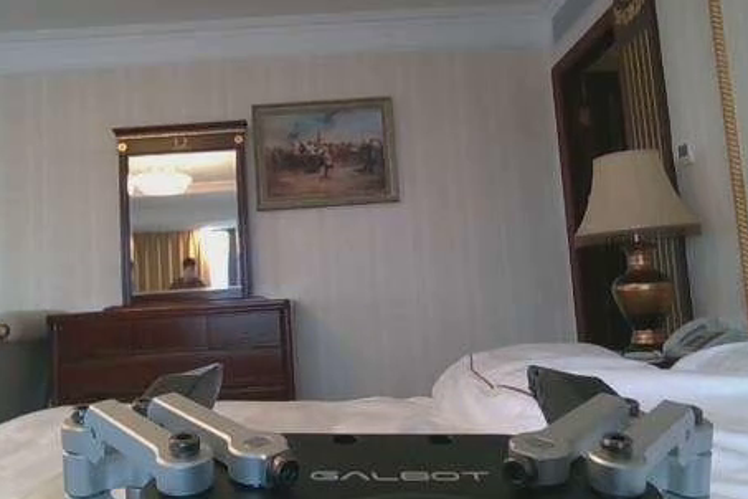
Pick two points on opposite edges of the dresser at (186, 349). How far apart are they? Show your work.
Actual size: about 110.8 cm
Edge pixels: (52, 352), (294, 348)
Size in pixels = sqrt((294 - 52)^2 + (352 - 348)^2) = 242 px
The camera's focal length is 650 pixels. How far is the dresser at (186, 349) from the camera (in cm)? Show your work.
Distance from the camera = focal length * actual size / size in pixels = 650 * 110.8 / 242 = 297.6 cm
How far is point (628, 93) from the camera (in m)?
2.638
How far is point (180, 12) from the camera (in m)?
3.361
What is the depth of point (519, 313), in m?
3.393
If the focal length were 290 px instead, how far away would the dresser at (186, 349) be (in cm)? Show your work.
Distance from the camera = focal length * actual size / size in pixels = 290 * 110.8 / 242 = 132.8 cm
